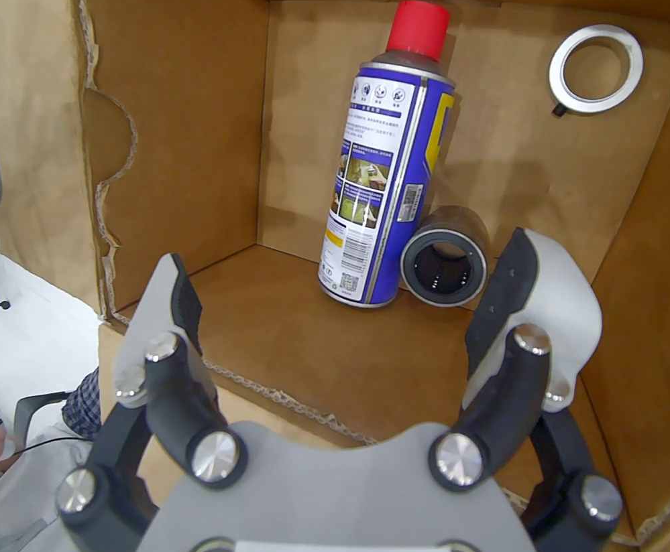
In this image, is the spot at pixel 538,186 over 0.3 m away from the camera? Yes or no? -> No.
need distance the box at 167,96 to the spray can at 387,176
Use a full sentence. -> The straight-line distance between the box at 167,96 and the spray can at 387,176 is 0.144 m.
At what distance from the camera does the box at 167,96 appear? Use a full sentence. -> The camera sees the box at 167,96 at a depth of 0.185 m.
